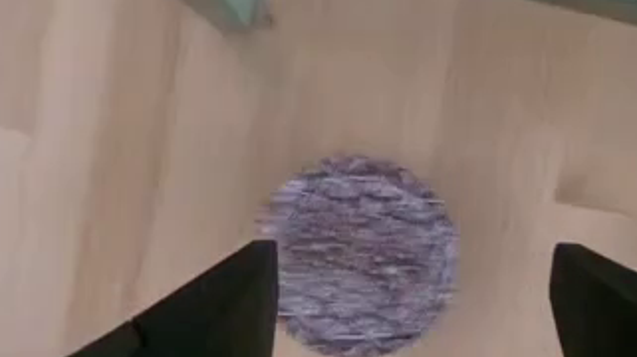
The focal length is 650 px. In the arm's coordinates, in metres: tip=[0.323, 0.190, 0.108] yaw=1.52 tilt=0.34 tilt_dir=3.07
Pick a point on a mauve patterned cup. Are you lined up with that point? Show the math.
Mauve patterned cup: at (358, 225)
Going straight down, the gripper lands at: (396, 224)
Gap right in the image ≈ -0.011 m
Gap up in the image ≈ -0.001 m
Image right, in the arm's axes = (cos(yaw), sin(yaw)) = (cos(1.52), sin(1.52)) = (0.051, 0.999)
Image up, in the arm's axes = (-sin(yaw), cos(yaw)) = (-0.999, 0.051)
Move = gap right × image right + gap up × image up = -0.011 × (0.051, 0.999) + (-0.001) × (-0.999, 0.051) = (0.000, -0.011) m
New position = tip + move = (0.323, 0.190) + (0.000, -0.011) = (0.323, 0.179) m
Distance to move = √(0.000² + (-0.011)²) = 0.011 m
Lined up (within 0.02 m)? 0.011 < 0.02, so yes
